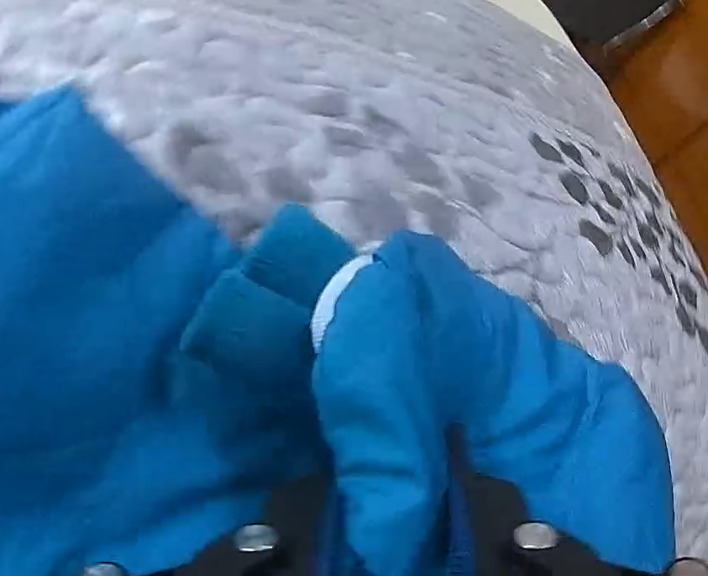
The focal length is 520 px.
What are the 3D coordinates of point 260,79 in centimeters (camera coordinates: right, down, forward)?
(-3.5, -7.7, 17.9)

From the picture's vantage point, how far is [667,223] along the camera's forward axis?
287 mm

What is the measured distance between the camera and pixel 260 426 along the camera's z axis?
116mm

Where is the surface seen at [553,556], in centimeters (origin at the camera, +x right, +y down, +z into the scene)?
(3.0, 4.2, 6.8)

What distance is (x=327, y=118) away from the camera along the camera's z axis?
0.184m

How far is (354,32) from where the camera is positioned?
0.225 m

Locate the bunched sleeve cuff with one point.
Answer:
[419, 341]

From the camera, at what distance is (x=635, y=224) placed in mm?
260

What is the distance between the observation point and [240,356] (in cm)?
12.0

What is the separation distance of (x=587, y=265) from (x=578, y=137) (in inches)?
4.29

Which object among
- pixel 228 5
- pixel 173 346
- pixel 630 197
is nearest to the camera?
pixel 173 346

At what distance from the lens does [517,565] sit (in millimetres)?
70

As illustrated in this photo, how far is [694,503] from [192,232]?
221 millimetres

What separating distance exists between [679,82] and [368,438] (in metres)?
1.547

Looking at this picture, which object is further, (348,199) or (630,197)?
(630,197)

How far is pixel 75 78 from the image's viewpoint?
5.56 inches

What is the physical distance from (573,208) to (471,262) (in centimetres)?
9.1

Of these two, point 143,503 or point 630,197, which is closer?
point 143,503
